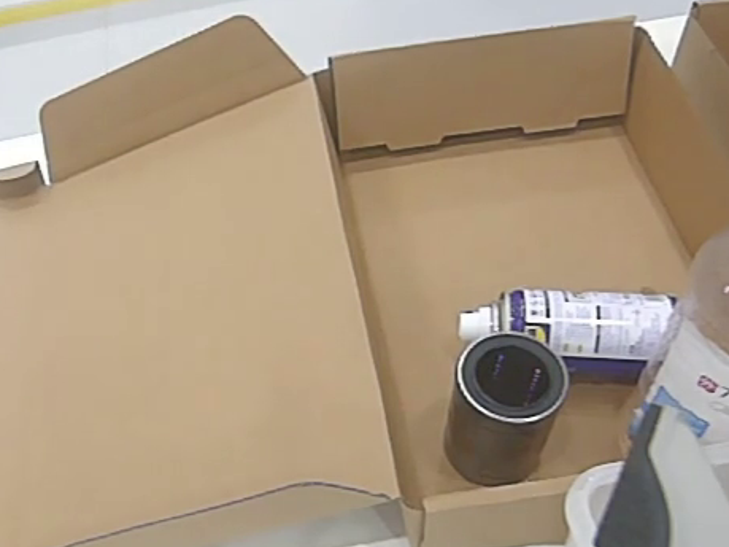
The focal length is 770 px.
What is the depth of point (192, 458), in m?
0.39
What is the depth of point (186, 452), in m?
0.39
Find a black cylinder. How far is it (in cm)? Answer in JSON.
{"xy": [507, 412], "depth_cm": 34.4}
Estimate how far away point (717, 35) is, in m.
0.52
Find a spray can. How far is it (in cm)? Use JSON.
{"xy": [572, 326], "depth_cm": 39.9}
